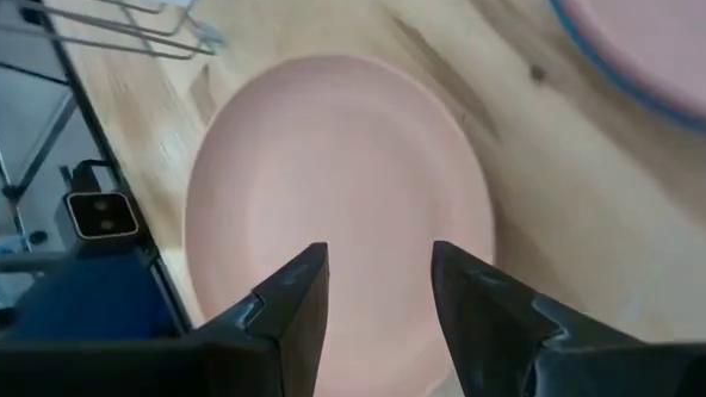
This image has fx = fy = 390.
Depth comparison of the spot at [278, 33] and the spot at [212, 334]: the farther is the spot at [278, 33].
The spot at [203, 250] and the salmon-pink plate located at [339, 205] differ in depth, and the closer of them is the salmon-pink plate located at [339, 205].
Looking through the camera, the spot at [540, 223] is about 6.7 in away.
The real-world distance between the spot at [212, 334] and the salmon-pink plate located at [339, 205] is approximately 6.7 in.
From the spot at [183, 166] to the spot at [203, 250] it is 2.7 in.
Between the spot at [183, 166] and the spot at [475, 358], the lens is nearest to the spot at [475, 358].
